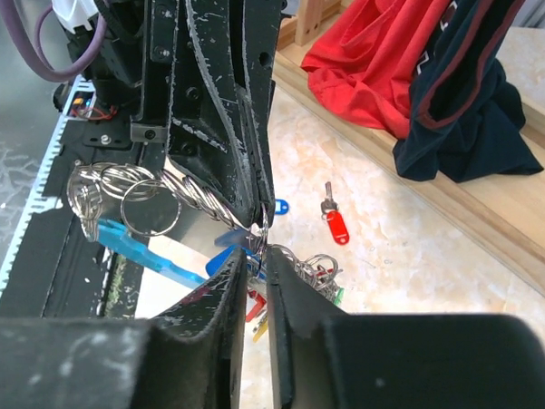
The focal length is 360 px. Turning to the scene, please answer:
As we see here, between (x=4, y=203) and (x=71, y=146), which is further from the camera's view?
(x=71, y=146)

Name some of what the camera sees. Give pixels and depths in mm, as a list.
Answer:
- red tag (334, 223): 481 mm

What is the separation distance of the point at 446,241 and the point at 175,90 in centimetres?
43.0

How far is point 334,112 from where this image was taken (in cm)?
50.3

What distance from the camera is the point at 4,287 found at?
41.0cm

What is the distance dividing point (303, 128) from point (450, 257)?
27.9 cm

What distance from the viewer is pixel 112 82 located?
0.497 meters

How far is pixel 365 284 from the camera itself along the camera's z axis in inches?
17.69

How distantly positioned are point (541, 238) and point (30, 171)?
71.2 centimetres

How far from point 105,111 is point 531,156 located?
64.0 centimetres

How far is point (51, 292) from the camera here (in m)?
0.412

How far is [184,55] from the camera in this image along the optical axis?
175 mm

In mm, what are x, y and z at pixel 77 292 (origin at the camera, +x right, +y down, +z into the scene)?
(-232, 105, 416)

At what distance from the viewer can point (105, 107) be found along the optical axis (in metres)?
0.531

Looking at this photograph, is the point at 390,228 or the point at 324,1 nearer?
the point at 390,228

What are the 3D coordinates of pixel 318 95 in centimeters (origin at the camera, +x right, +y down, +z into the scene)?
(6.6, -15.6, 51.1)

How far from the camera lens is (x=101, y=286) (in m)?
0.423

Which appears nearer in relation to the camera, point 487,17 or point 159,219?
point 159,219
